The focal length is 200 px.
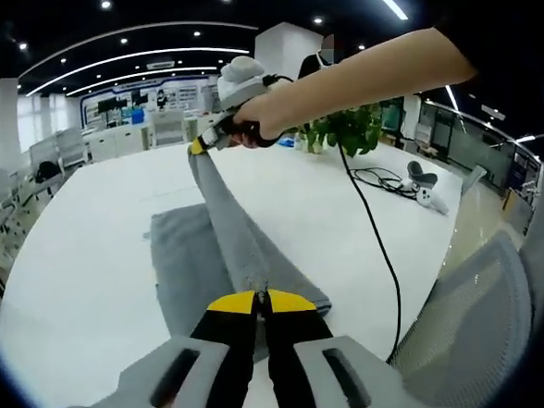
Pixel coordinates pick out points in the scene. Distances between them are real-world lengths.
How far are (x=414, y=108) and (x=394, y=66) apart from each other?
6610mm

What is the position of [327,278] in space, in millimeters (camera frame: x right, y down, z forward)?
(86, 117, 284)

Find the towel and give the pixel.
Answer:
(229, 245)

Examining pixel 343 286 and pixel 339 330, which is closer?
pixel 339 330

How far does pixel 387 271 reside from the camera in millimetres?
294

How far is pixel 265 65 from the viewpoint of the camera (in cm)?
312.4

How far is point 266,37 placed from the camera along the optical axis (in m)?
2.906

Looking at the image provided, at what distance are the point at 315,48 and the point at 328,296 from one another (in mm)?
4244

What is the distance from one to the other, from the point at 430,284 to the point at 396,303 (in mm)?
106

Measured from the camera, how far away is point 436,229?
1.356 feet

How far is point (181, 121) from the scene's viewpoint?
2.386 meters

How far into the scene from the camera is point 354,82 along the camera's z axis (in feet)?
0.499

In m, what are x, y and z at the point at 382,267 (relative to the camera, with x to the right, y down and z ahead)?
(0.201, 0.116, 0.303)

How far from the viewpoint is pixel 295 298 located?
0.323 ft

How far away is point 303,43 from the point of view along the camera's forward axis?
2785 mm

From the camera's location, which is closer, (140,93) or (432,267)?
(432,267)

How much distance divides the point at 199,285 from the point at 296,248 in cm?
17.9

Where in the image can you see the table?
(81, 254)

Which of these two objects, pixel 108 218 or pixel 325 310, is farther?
pixel 108 218
